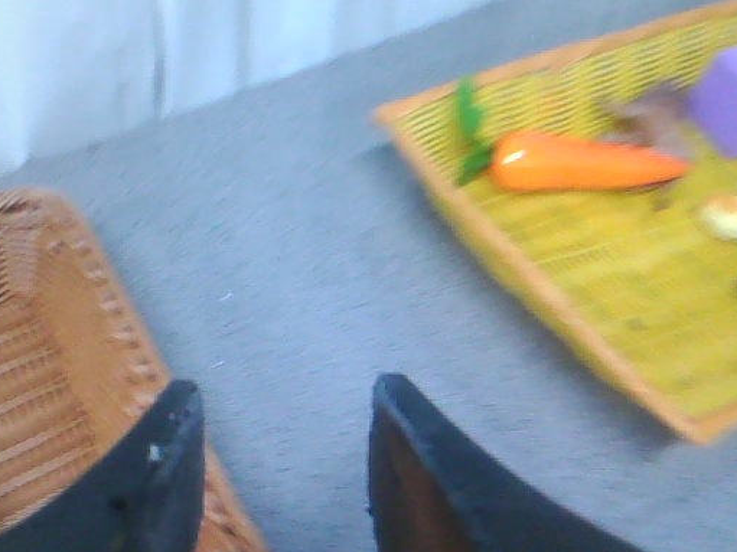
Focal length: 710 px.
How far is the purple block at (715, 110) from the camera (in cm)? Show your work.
Actual size ≈ 6.8 cm
Edge pixels: (715, 56), (715, 144)
Size in the image = 144 − 56 = 88 px
Distance = focal length × actual size / size in the image = 710 × 6.8 / 88 = 54.9 cm
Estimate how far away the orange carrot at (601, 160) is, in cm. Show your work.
Actual size ≈ 14.0 cm
Edge pixels: (492, 160), (682, 160)
Size in the image = 682 − 492 = 190 px
Distance = focal length × actual size / size in the image = 710 × 14.0 / 190 = 52.3 cm
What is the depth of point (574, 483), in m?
0.381
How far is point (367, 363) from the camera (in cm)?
42.7
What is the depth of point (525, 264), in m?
0.397
